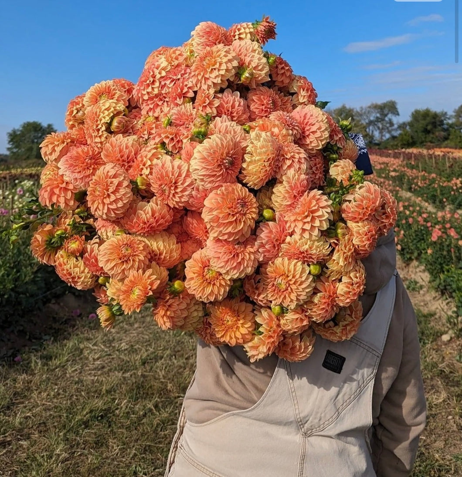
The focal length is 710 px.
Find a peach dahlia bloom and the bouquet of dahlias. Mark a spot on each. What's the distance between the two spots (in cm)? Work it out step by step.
Peach dahlia bloom: pixel (230, 212), depth: about 121.6 cm
Bouquet of dahlias: pixel (212, 197), depth: about 122.7 cm
Gap in the image plane: about 4.1 cm
Depth gap = 122.7 - 121.6 = 1.1 cm
Distance = sqrt(gap in the image plane^2 + depth gap^2) = sqrt(4.1^2 + 1.1^2) = 4.2 cm
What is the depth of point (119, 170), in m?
1.252
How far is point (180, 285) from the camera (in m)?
1.277
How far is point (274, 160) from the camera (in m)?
1.244
